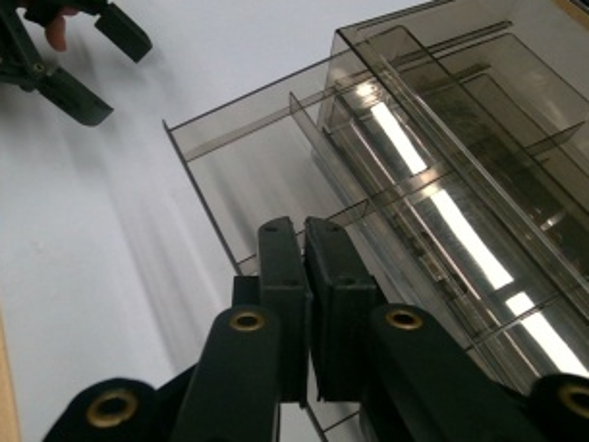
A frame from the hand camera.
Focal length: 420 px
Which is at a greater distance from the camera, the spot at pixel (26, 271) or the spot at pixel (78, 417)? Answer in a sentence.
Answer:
The spot at pixel (26, 271) is the farther one.
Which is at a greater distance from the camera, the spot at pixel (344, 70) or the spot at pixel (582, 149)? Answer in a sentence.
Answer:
The spot at pixel (582, 149) is the farther one.
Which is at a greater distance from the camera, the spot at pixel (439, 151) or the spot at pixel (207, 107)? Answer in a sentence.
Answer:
The spot at pixel (207, 107) is the farther one.
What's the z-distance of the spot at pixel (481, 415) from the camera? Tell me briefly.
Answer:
Roughly 2.0 in from the viewpoint.
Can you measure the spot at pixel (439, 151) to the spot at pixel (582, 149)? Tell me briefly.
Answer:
Roughly 5.5 in in a straight line.
